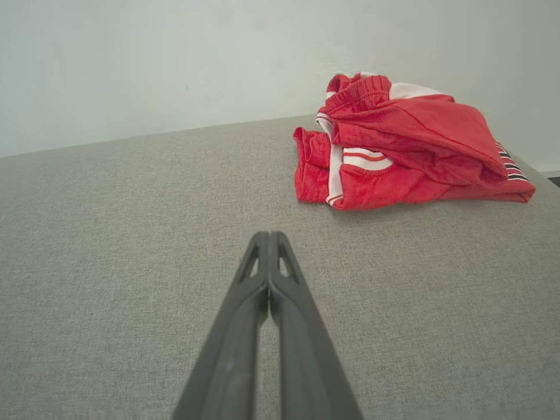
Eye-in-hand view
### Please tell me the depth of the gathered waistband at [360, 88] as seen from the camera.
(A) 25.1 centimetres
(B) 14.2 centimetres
A

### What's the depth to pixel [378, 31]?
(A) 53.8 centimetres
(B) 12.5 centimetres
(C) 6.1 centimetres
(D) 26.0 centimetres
A

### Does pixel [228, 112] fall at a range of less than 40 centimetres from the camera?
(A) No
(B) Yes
A

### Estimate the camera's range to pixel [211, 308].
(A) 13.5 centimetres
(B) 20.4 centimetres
B

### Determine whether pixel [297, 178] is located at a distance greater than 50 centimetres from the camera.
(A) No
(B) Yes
A

